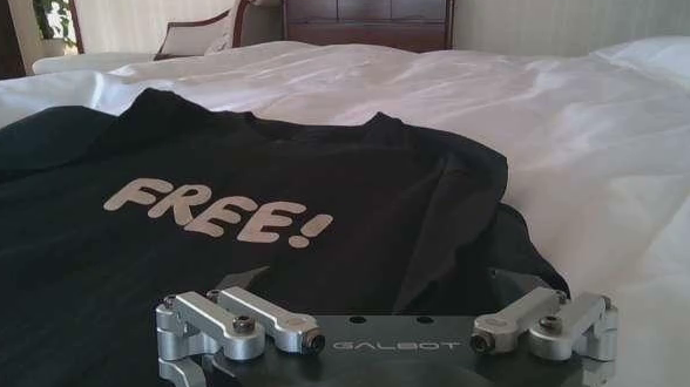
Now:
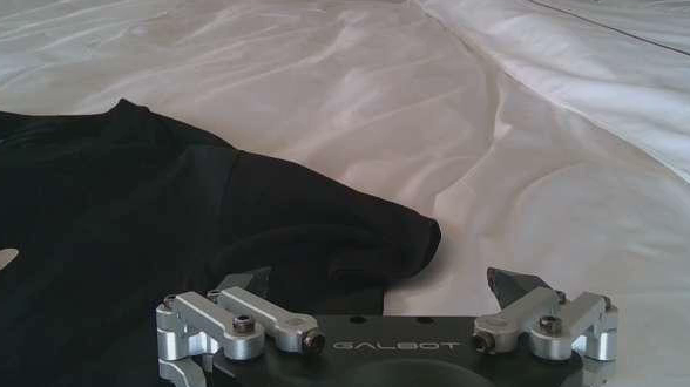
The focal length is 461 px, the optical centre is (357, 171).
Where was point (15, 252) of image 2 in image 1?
[332, 216]
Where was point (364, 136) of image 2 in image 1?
[612, 156]
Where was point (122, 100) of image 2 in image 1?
[378, 115]
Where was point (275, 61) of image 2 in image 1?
[486, 97]
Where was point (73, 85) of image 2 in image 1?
[321, 107]
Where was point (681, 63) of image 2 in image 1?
out of view
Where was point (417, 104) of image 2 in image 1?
[657, 133]
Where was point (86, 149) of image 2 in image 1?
[359, 149]
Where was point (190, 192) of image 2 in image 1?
[465, 185]
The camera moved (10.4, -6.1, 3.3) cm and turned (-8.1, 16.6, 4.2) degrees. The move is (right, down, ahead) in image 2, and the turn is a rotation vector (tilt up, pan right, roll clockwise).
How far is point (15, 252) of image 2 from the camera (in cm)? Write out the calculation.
Match in image 1: (332, 216)
Lens distortion: small
With the camera's turn undone = (332, 216) rotated by (8.1, -16.6, -4.2) degrees = (193, 158)
Shift in x = 193 - 15 = 178 px
Pixels from centre = 193 - 357 = -164 px
Depth = (focal length * move right - pixels from centre * move ahead) / shift = (461 * 10.4 - (-164) * 3.3) / 178 = (4794.4 - (-541.2)) / 178 = 5335.6 / 178 = 30.0 cm
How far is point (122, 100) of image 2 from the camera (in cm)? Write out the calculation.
Match in image 1: (378, 115)
Lens distortion: small
With the camera's turn undone = (378, 115) rotated by (8.1, -16.6, -4.2) degrees = (234, 48)
Shift in x = 234 - 122 = 112 px
Pixels from centre = 234 - 357 = -123 px
Depth = (focal length * move right - pixels from centre * move ahead) / shift = (461 * 10.4 - (-123) * 3.3) / 112 = (4794.4 - (-405.9)) / 112 = 5200.3 / 112 = 46.4 cm
